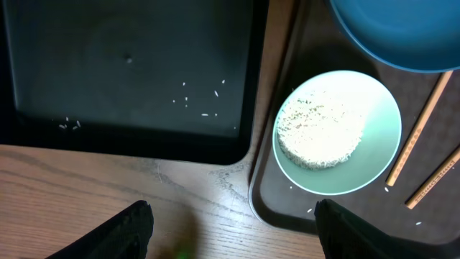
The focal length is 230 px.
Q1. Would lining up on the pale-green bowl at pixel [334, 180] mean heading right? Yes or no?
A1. yes

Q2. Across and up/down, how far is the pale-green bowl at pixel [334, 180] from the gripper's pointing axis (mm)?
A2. You'd move 109mm to the right and 84mm down.

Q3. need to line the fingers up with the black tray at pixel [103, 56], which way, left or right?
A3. Left, as far as I can tell.

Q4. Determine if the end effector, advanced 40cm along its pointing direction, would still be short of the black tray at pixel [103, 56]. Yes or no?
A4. no

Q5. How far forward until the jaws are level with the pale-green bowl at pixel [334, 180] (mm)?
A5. About 126mm, forward only.

